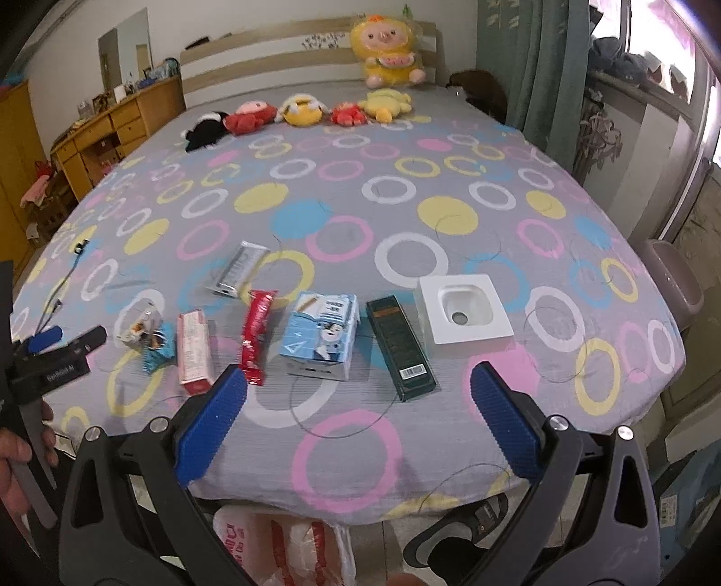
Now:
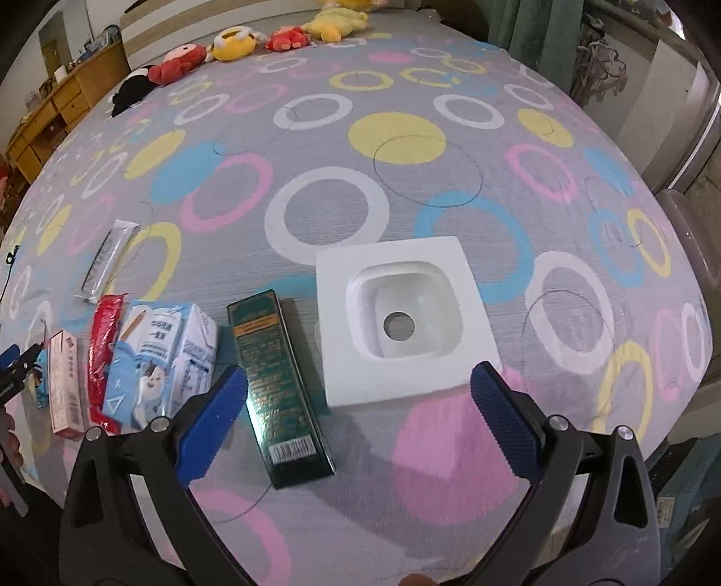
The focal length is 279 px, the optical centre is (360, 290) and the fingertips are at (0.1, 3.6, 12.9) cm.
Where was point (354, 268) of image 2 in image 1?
[440, 286]
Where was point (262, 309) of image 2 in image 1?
[389, 304]
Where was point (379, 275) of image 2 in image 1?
[451, 290]
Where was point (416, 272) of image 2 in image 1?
[469, 291]
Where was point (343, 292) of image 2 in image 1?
[436, 296]
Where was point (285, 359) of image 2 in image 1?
[406, 328]
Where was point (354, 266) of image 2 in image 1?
[440, 284]
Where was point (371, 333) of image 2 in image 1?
[447, 320]
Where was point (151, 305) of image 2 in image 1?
[320, 294]
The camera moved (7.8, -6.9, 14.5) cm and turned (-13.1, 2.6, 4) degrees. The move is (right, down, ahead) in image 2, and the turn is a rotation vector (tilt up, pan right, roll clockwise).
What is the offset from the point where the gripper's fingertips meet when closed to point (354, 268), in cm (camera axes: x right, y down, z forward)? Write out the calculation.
Match in image 1: (440, 286)
Lens distortion: small
Corrected for the turn = (440, 286) rotated by (13.1, -2.6, -4) degrees = (426, 216)
Shift in x = 426 − 354 = 72 px
Pixels from centre = 426 − 360 = 66 px
Depth = (focal length × move right − pixels from centre × move ahead) ÷ shift = (279 × 7.8 − 66 × 14.5) ÷ 72 = (2176.2 − 957) ÷ 72 = 1219.2 ÷ 72 = 16.9 cm
Right of the camera = (x − centre x) × depth ÷ focal length = (354 − 360) × 16.9 ÷ 279 = -0.4 cm
Down from the camera = (y − centre y) × depth ÷ focal length = (268 − 290) × 16.9 ÷ 279 = -1.3 cm
Offset = (right, down, depth) − fingertips = (-0.4, -1.3, 16.9) − (0.1, 3.6, 12.9) = (-0.5, -4.9, 4.0) cm
Between the fingers? no
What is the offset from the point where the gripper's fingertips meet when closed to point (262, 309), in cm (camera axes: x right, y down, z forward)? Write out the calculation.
Match in image 1: (389, 304)
Lens distortion: small
Corrected for the turn = (389, 304) rotated by (13.1, -2.6, -4) degrees = (375, 238)
Shift in x = 375 − 262 = 113 px
Pixels from centre = 375 − 360 = 15 px
Depth = (focal length × move right − pixels from centre × move ahead) ÷ shift = (279 × 7.8 − 15 × 14.5) ÷ 113 = (2176.2 − 217.5) ÷ 113 = 1958.7 ÷ 113 = 17.3 cm
Right of the camera ≈ -6.4 cm
Down from the camera ≈ 1.3 cm
Offset = (right, down, depth) − fingertips = (-6.4, 1.3, 17.3) − (0.1, 3.6, 12.9) = (-6.5, -2.3, 4.4) cm
Between the fingers? no
